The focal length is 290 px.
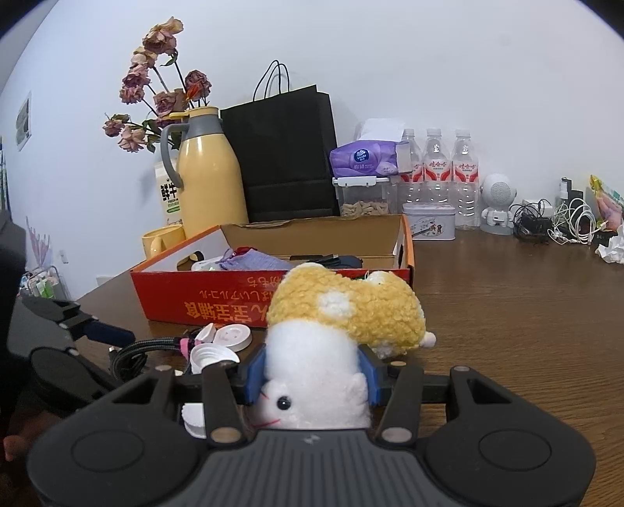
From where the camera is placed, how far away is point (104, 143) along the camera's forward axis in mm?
824

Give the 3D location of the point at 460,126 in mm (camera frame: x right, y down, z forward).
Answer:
(330, -345, 518)

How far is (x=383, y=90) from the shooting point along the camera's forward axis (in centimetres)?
53.7

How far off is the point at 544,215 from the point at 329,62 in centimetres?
59.9

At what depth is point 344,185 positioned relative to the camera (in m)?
0.524

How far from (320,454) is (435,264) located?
40.5 cm

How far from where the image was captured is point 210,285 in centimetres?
27.8

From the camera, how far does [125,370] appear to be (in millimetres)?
216

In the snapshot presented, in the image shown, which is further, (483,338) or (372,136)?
(372,136)

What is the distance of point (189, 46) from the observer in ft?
1.933

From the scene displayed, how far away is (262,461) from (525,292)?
0.372 m

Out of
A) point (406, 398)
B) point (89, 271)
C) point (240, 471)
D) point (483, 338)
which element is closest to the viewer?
point (240, 471)

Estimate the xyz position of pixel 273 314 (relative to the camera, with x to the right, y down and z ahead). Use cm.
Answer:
(-2.1, 1.7, 14.9)

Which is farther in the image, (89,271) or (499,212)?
(89,271)

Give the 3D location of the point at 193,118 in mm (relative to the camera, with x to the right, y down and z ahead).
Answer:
(-231, -314, 461)

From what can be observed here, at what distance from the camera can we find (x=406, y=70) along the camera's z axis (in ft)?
1.635

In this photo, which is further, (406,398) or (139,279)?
(139,279)

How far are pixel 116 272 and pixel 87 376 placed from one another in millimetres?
1206

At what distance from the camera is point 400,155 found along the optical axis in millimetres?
476

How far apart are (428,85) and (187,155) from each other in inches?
21.03

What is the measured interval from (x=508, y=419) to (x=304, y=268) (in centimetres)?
12.6

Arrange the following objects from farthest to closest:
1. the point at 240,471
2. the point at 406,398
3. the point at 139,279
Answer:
the point at 139,279 > the point at 406,398 > the point at 240,471

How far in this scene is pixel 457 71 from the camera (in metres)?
0.461
